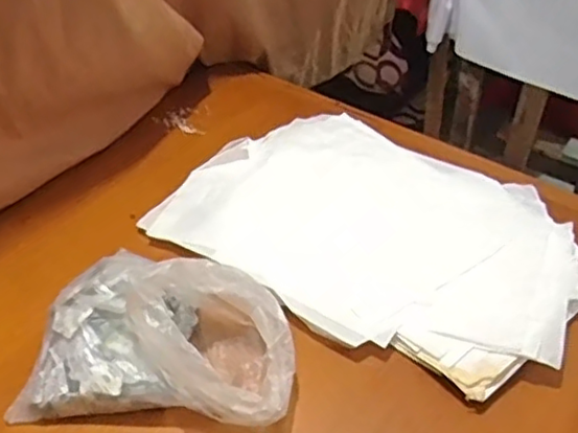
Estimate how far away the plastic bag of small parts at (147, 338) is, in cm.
68.0
